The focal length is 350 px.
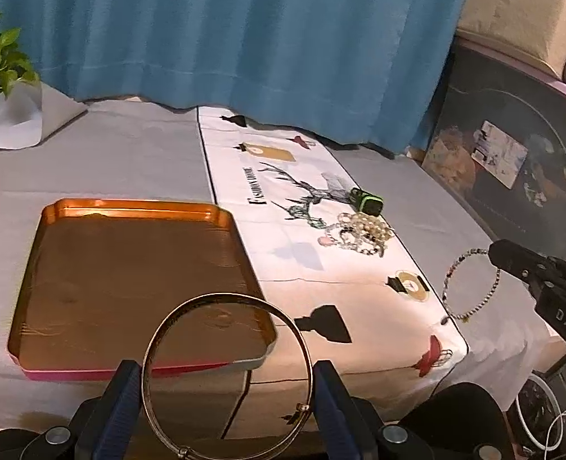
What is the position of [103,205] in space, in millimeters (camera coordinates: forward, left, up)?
(417, 236, 38)

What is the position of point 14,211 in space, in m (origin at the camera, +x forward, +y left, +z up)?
(0.366, 0.357, 0.038)

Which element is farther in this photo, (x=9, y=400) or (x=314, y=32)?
(x=314, y=32)

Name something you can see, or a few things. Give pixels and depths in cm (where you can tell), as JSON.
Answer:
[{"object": "blue curtain", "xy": [229, 8], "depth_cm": 68.2}, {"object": "beaded bracelet", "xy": [445, 290]}, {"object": "thin metal bangle", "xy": [226, 296]}, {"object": "orange tray", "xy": [137, 207], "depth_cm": 43.8}]

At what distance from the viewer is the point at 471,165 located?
0.828 metres

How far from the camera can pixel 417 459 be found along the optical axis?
0.201 feet

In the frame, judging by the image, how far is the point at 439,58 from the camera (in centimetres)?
78.1

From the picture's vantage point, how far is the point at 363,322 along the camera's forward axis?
401mm

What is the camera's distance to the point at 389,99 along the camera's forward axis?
872 mm

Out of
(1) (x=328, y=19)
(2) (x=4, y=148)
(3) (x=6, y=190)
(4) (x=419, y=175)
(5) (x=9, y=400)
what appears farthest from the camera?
(4) (x=419, y=175)

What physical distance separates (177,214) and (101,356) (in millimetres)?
236

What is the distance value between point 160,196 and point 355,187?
41.4cm

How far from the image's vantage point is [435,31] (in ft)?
2.446

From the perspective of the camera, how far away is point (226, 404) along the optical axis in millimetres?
326

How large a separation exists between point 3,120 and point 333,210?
0.675 metres

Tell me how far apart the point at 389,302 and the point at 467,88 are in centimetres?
72.3

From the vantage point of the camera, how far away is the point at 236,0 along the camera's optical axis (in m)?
0.676

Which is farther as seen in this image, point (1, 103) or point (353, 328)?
point (1, 103)
